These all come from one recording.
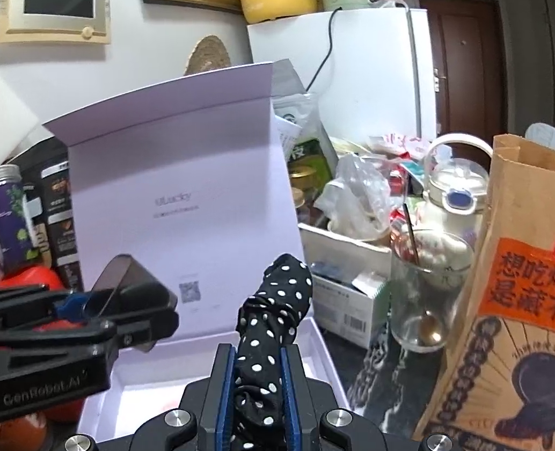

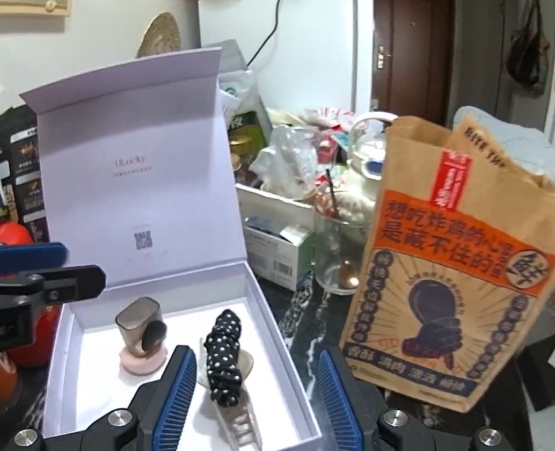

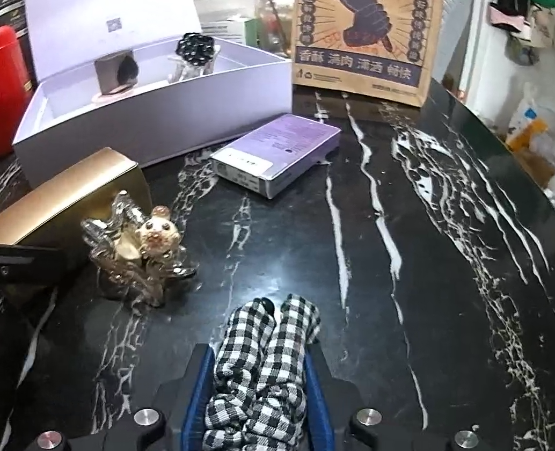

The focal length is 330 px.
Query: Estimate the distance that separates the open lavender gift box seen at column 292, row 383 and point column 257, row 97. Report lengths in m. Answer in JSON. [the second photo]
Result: {"estimate_m": 0.476}
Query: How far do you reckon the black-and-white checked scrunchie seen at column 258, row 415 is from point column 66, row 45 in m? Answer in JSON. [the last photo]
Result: {"estimate_m": 0.449}
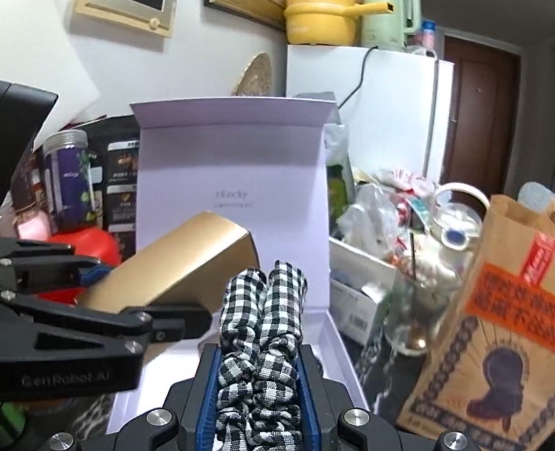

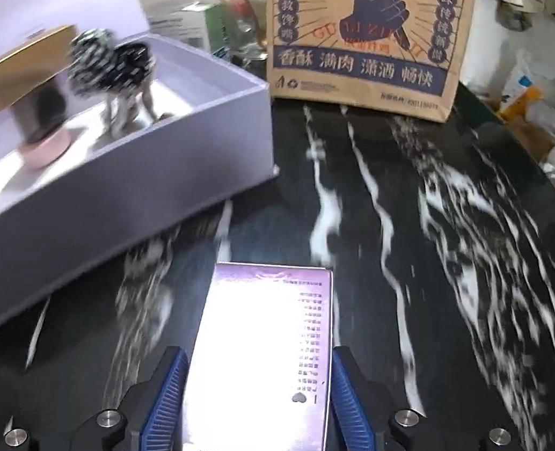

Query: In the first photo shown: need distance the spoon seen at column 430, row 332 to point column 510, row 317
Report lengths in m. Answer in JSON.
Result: {"estimate_m": 0.189}
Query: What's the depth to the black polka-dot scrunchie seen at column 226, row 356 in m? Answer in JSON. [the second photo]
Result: {"estimate_m": 0.236}
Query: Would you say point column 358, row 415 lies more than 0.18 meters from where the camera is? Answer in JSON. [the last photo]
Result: {"estimate": false}
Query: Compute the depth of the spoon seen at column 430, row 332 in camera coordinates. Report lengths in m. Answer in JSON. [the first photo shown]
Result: {"estimate_m": 0.311}
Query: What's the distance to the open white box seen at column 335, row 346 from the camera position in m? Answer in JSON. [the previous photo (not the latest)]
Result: {"estimate_m": 0.339}
